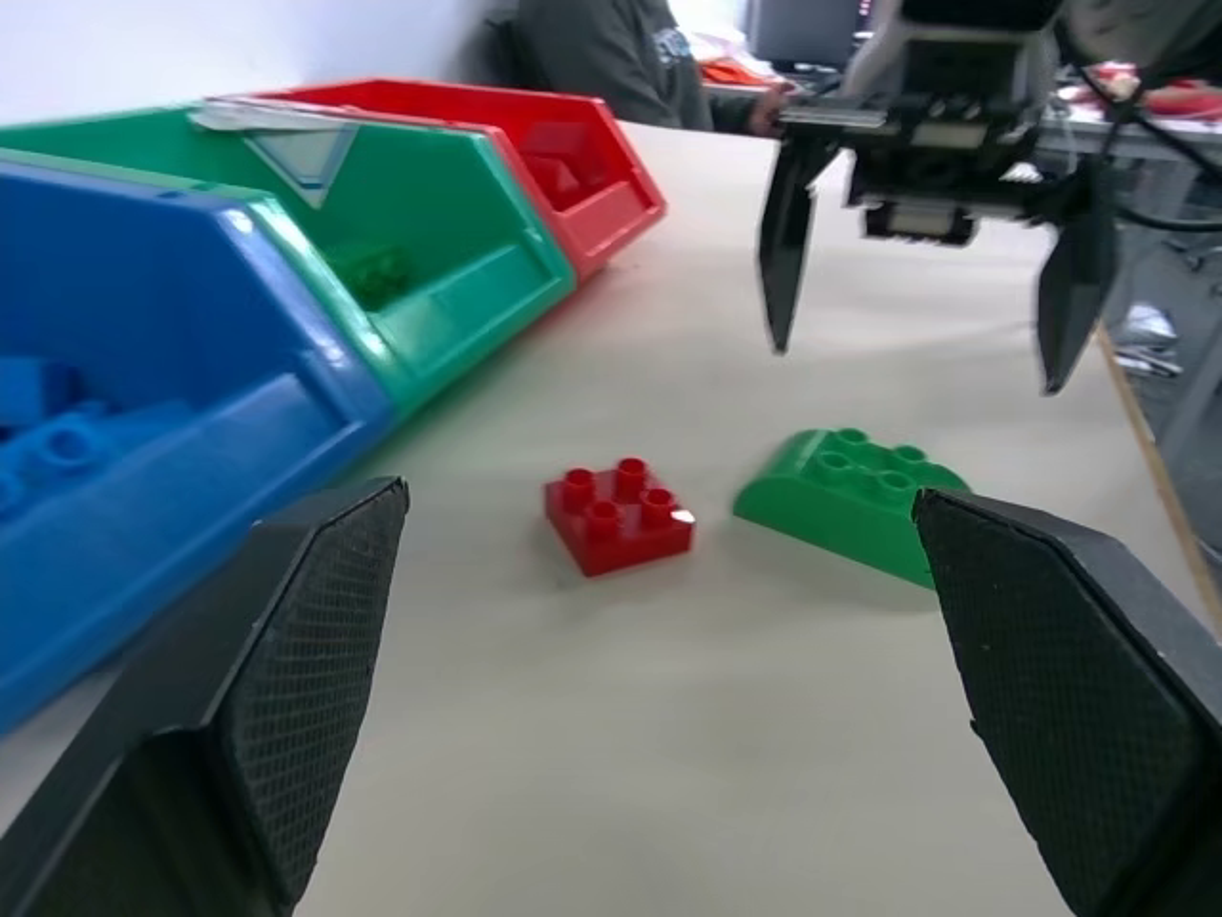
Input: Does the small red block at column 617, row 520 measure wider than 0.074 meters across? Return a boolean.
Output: false
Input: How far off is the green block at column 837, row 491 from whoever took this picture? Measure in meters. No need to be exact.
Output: about 0.20 meters
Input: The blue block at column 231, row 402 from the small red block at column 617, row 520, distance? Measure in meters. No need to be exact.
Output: about 0.09 meters
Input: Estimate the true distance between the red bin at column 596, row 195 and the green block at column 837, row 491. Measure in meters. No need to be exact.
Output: about 0.20 meters
